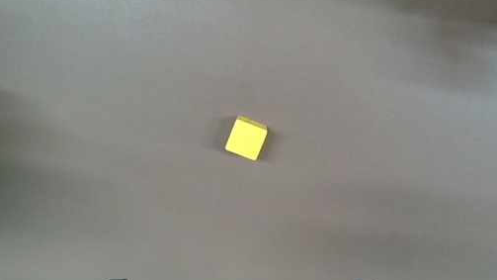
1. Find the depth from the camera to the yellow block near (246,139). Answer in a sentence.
The yellow block near (246,139) sits 56.9 cm from the camera.
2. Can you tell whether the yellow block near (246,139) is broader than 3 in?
no
